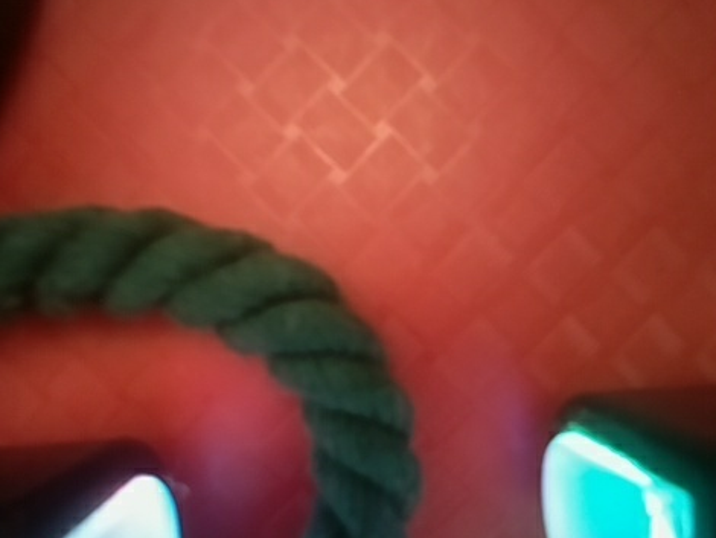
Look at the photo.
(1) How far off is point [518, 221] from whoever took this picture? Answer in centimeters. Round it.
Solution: 7cm.
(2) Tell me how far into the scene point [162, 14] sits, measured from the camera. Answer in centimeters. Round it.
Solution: 7cm.
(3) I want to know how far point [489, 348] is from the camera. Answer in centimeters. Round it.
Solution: 7cm.
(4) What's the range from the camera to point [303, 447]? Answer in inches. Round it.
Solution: 3in.
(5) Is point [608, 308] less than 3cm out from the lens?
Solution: No.
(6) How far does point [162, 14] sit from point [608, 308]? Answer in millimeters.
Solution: 74mm.
